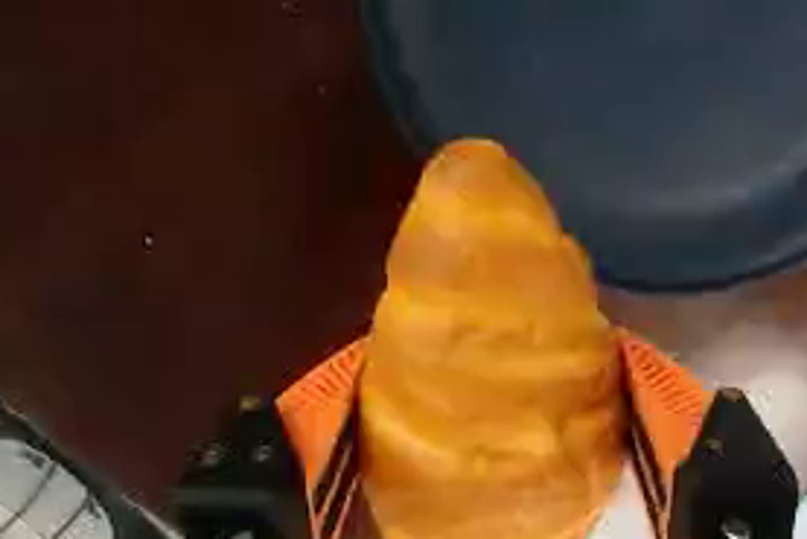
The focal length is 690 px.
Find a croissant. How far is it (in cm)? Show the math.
Position in the image: (490, 388)
Edge pixels: (359, 403), (622, 403)
Size in the image = 622 - 359 = 263 px
Real size ~ 6.1 cm
Distance = focal length * real size / size in the image = 690 * 6.1 / 263 = 16.0 cm
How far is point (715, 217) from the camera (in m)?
0.304
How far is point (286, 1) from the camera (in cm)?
26.5
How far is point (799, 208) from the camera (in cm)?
30.6
